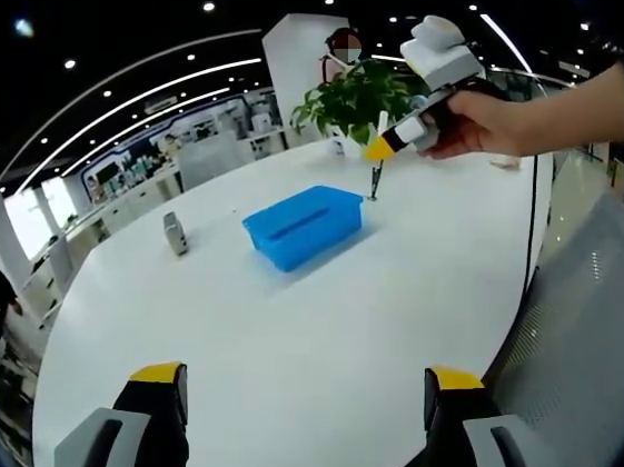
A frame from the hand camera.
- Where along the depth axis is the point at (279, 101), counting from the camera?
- 10.3 ft.
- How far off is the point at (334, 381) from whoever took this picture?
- 0.6 ft.
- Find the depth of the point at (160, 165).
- 12.7 ft.
